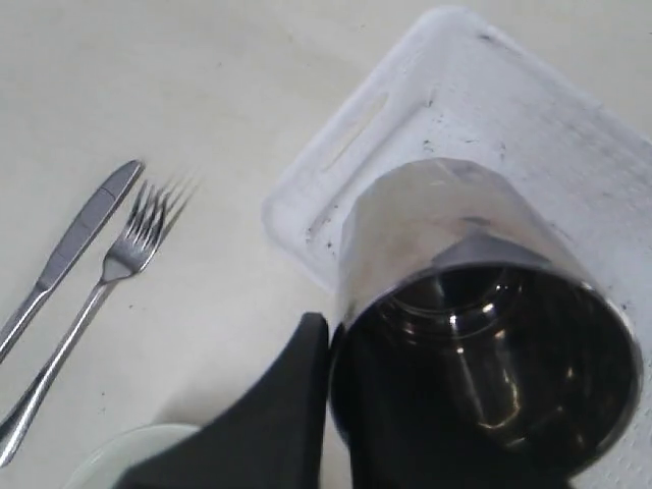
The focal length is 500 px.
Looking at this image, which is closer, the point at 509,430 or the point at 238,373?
the point at 509,430

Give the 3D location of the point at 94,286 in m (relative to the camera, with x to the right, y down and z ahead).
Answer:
(-0.147, 0.039, 0.322)

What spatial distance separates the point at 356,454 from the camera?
0.250ft

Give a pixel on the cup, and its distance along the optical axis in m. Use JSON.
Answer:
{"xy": [479, 306], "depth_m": 0.169}

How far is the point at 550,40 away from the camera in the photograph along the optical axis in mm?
327

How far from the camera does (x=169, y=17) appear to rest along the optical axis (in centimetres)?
34.4

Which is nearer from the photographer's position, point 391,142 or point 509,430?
point 509,430

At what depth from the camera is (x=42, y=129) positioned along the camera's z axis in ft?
1.114

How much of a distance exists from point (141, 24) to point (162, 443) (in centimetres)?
26.9

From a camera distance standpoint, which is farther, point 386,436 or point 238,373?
point 238,373

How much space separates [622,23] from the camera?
32.6 cm

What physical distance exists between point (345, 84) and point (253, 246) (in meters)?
0.121

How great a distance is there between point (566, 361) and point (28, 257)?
1.051 feet

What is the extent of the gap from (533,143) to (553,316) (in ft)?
0.648

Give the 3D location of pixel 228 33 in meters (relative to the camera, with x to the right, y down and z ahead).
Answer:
(-0.065, -0.129, 0.339)

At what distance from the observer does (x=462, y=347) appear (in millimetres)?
162

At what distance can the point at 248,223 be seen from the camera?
321mm

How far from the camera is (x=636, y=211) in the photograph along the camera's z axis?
0.309 m
